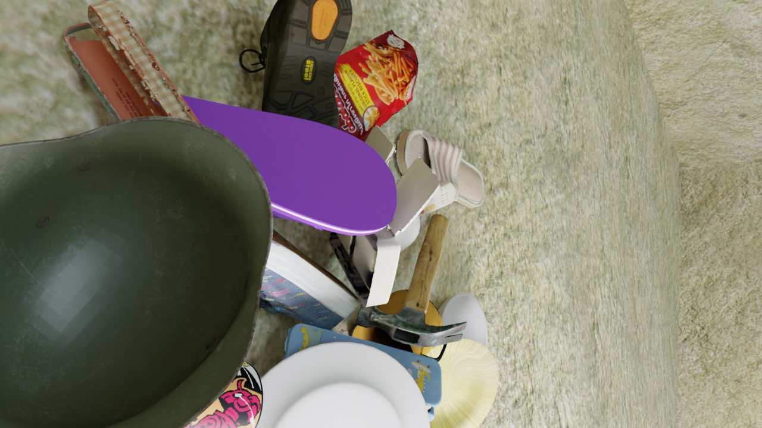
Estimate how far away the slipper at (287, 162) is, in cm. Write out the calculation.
Opposite edges: (195, 116), (393, 174)
True size parallel to the image plane ≈ 22.3 cm
Apparent size = √((393 − 195)² + (174 − 116)²) = 206 px
Focal length ≈ 550 px
Distance = focal length × true size / apparent size = 550 × 22.3 / 206 = 59.5 cm
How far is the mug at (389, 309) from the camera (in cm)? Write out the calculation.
Opposite edges: (353, 328), (432, 348)
True size parallel to the image plane ≈ 11.2 cm
Apparent size = √((432 − 353)² + (348 − 328)²) = 81 px
Distance = focal length × true size / apparent size = 550 × 11.2 / 81 = 76.0 cm
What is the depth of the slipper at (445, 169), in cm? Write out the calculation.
Opposite edges: (396, 143), (484, 188)
True size parallel to the image plane ≈ 17.4 cm
Apparent size = √((484 − 396)² + (188 − 143)²) = 99 px
Distance = focal length × true size / apparent size = 550 × 17.4 / 99 = 96.7 cm
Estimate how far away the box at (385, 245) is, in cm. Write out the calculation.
Opposite edges: (423, 161), (361, 303)
True size parallel to the image plane ≈ 18.7 cm
Apparent size = √((423 − 361)² + (303 − 161)²) = 155 px
Distance = focal length × true size / apparent size = 550 × 18.7 / 155 = 66.4 cm
